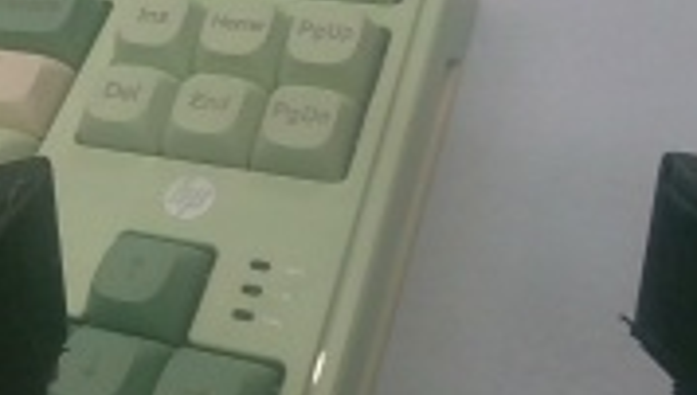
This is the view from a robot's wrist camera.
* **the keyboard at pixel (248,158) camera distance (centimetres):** 16
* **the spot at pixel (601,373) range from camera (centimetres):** 16
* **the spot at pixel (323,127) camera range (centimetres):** 16
